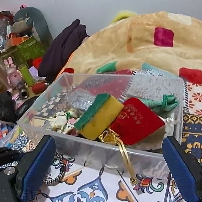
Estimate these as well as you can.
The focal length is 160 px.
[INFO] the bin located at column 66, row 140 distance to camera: 211mm
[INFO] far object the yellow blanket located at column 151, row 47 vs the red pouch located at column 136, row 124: The yellow blanket
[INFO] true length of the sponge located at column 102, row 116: 66mm
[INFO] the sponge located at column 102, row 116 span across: 38mm
